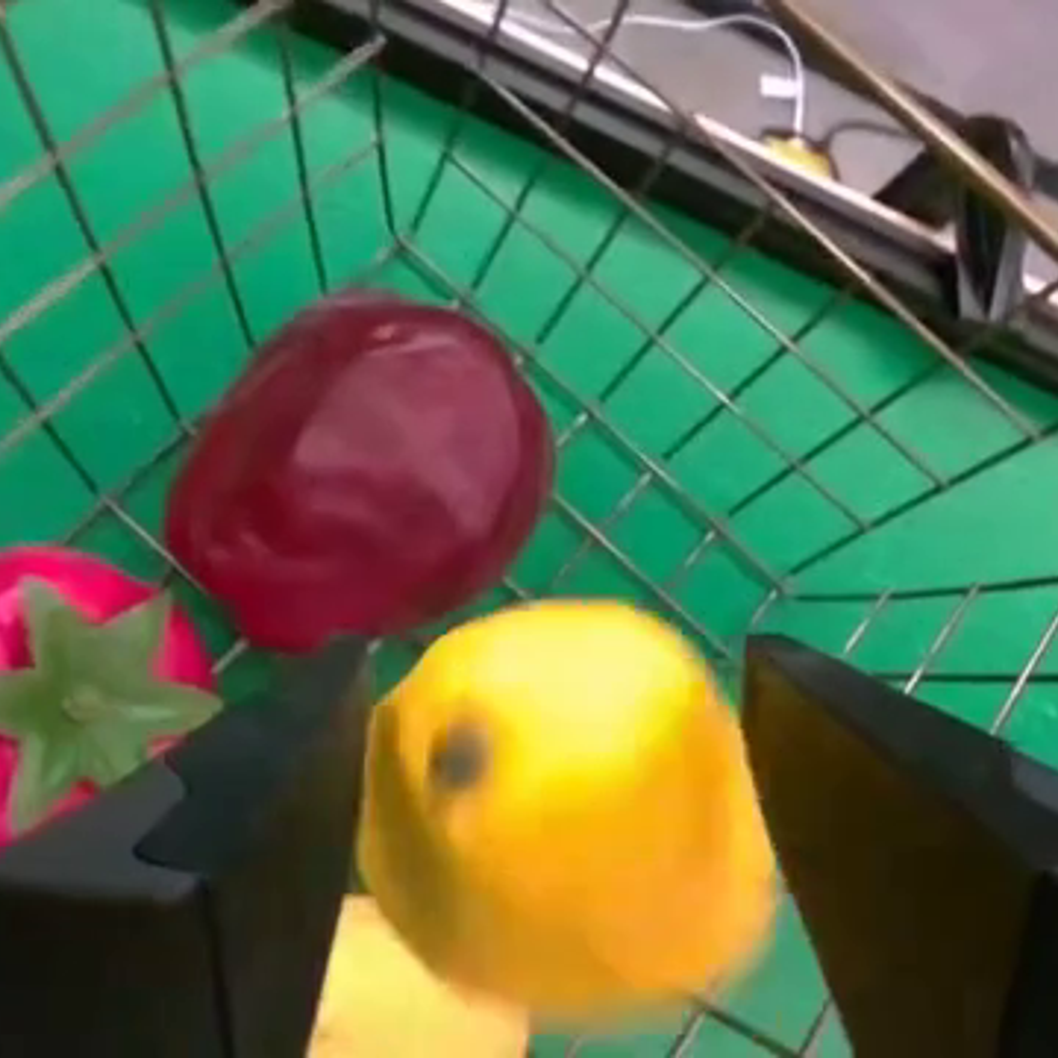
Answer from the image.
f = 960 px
Q: If the camera moved only as far as the red tomato seen at x=24, y=706 is away, would it still fall short of the yellow fruit seen at x=553, y=794? Answer in JSON.
A: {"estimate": "no"}
Q: Which piece, right or left, would the yellow fruit seen at x=553, y=794 land in if the picture were sliced top to bottom at a point between the yellow fruit seen at x=553, y=794 and the dark red fruit seen at x=362, y=468? Answer in JSON.
A: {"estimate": "right"}
Q: Would choosing the yellow fruit seen at x=553, y=794 be an error if the request was for whichever of the yellow fruit seen at x=553, y=794 and the dark red fruit seen at x=362, y=468 is further left in the image? Answer in JSON.
A: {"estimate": "yes"}
Q: Suppose a lens blur is added that grows stronger with distance from the camera. Which of the dark red fruit seen at x=362, y=468 or the yellow fruit seen at x=553, y=794 would be more blurred? Answer in JSON.
A: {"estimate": "the dark red fruit"}
Q: Which way should the red tomato seen at x=24, y=706 slide to get closer to the centre of the photo, left or right? Answer in JSON.
A: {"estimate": "right"}
Q: Which side should I shove the red tomato seen at x=24, y=706 from, left or right, so it slides out of the frame across the closer side edge? Answer in JSON.
A: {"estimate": "right"}
